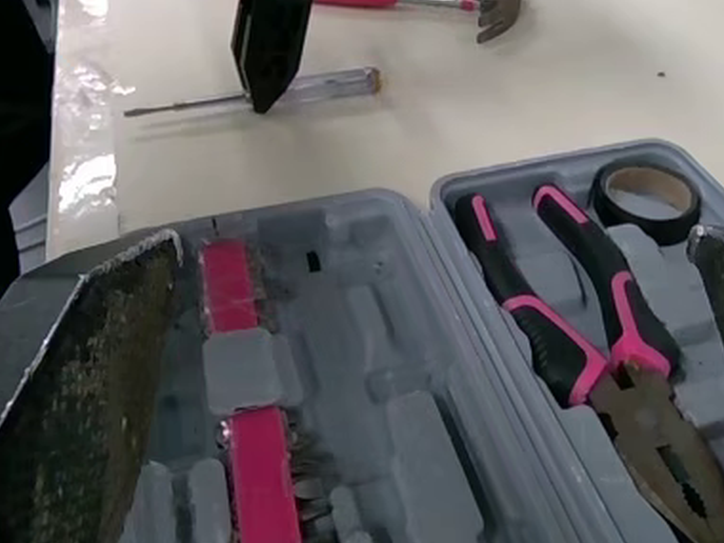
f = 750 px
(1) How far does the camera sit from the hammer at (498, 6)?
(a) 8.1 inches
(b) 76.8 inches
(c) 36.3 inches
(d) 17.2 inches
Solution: d
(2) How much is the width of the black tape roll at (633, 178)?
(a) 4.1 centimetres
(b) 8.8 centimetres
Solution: a
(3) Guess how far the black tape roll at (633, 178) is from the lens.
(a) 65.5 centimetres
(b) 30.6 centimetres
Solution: b
